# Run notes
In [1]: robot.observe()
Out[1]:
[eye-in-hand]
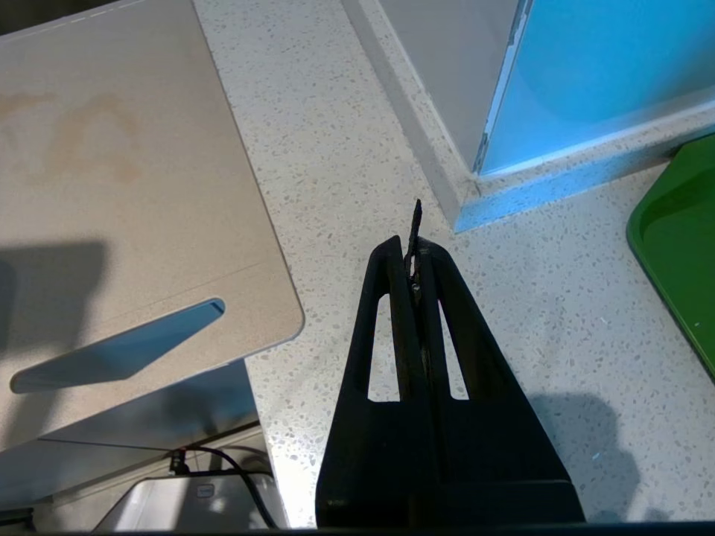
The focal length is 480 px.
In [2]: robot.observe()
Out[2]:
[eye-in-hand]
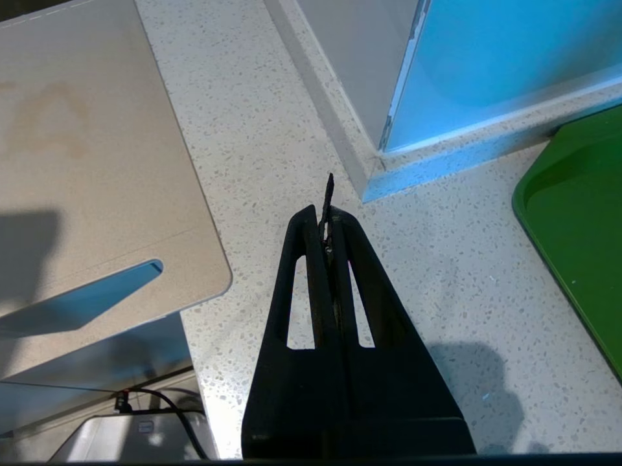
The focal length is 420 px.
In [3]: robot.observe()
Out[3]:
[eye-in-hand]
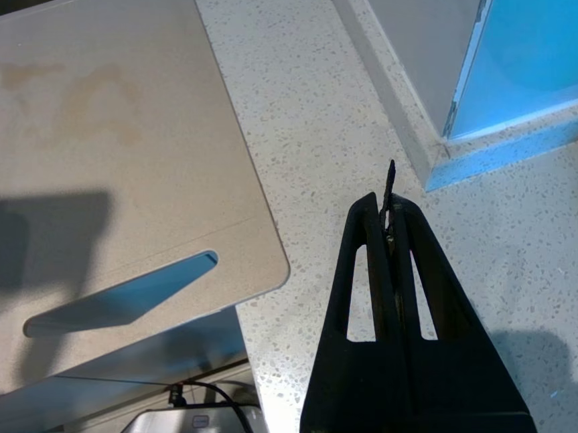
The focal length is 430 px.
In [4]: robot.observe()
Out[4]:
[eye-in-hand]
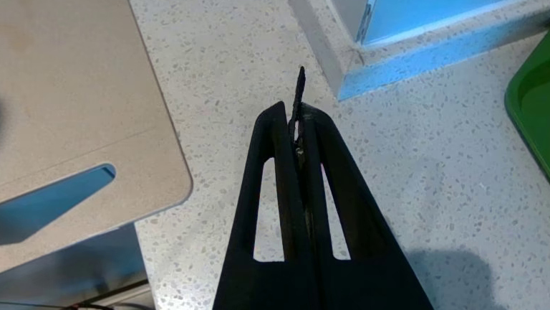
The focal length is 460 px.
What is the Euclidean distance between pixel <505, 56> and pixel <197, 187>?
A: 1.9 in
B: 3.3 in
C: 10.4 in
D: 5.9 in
C
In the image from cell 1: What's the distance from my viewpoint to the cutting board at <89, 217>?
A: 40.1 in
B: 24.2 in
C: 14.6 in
C
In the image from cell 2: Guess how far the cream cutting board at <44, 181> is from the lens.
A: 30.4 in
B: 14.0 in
B
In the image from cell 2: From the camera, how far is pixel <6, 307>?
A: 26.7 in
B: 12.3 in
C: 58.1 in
B
